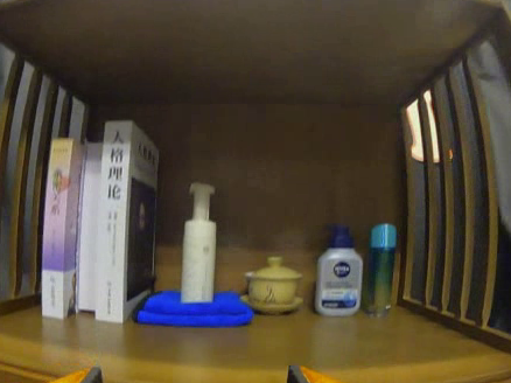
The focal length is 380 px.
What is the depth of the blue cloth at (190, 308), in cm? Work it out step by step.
True size: about 12.7 cm
Opposite edges: (140, 308), (250, 308)
Size in the image = 250 - 140 = 110 px
Depth = focal length * true size / size in the image = 380 * 12.7 / 110 = 43.9 cm
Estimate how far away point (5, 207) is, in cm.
43.0
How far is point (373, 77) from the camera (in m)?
0.46
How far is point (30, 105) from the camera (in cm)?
44.1
